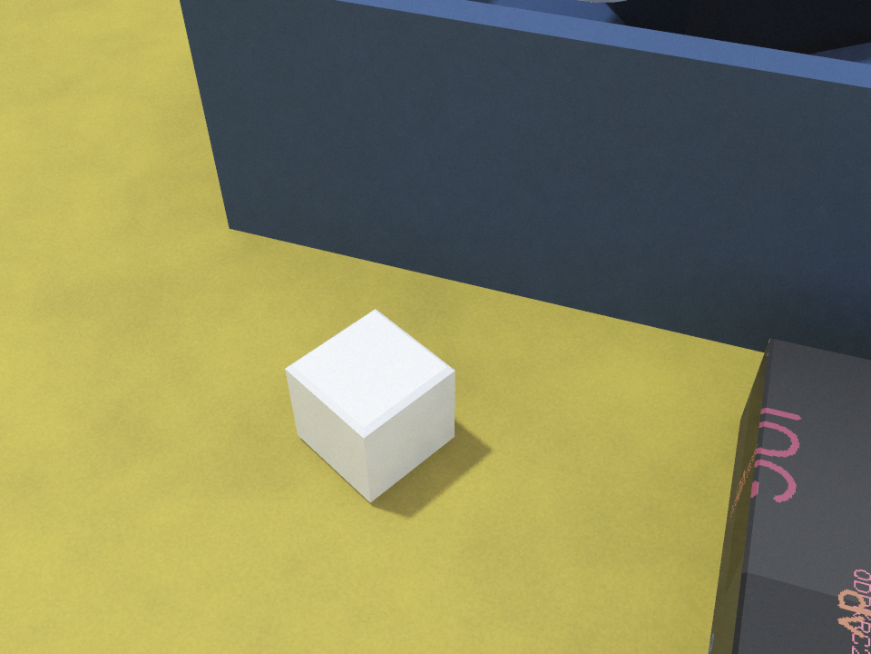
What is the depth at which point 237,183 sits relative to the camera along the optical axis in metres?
0.254

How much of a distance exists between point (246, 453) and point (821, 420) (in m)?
0.122

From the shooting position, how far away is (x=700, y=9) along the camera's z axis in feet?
0.969

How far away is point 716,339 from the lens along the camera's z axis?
23.6 centimetres

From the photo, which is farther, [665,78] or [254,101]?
[254,101]

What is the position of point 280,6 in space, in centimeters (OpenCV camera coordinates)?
(-3.4, -7.1, 21.0)

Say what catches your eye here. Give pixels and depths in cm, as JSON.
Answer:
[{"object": "cube", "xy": [373, 402], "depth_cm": 19.1}]

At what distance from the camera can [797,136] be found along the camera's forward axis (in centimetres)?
19.0

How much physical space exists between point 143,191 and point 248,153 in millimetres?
52

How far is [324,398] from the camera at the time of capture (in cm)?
19.3

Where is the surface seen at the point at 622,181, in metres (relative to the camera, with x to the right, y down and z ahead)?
(0.042, -0.033, 0.212)

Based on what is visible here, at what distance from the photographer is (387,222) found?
0.805 ft

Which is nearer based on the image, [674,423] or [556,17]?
[556,17]

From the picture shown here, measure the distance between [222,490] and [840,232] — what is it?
144mm

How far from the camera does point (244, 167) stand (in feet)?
0.816

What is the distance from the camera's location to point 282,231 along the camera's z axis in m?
0.261

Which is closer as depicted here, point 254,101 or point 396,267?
point 254,101
